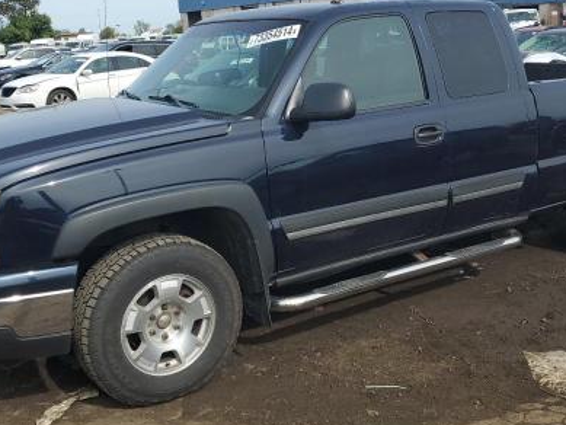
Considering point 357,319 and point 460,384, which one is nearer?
point 460,384

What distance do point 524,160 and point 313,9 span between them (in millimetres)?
1654

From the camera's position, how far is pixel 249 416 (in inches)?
132

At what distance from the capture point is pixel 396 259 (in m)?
4.85

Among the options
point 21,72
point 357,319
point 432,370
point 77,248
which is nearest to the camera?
point 77,248

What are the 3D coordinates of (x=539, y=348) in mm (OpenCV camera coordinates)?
(1402, 745, 3947)

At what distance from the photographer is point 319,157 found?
144 inches

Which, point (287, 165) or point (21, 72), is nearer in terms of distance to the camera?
point (287, 165)

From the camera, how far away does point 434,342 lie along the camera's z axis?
4.04 m

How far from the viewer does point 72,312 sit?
3.20 metres

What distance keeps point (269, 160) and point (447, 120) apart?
1195 millimetres

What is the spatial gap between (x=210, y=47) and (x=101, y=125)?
1069 mm

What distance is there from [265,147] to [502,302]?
204cm

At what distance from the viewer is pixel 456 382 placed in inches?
142

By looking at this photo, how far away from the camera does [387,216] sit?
3979 mm

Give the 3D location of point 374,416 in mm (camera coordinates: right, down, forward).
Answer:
(417, 929, 3290)

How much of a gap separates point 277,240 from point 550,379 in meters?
1.53

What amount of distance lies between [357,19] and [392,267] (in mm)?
1605

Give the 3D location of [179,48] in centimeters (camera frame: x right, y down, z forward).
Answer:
(-65, -103, 458)

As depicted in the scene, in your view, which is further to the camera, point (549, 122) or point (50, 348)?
point (549, 122)

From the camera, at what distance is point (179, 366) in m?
3.49

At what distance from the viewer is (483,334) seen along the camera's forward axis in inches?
163

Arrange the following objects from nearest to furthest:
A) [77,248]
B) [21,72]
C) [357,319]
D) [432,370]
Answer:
[77,248] < [432,370] < [357,319] < [21,72]
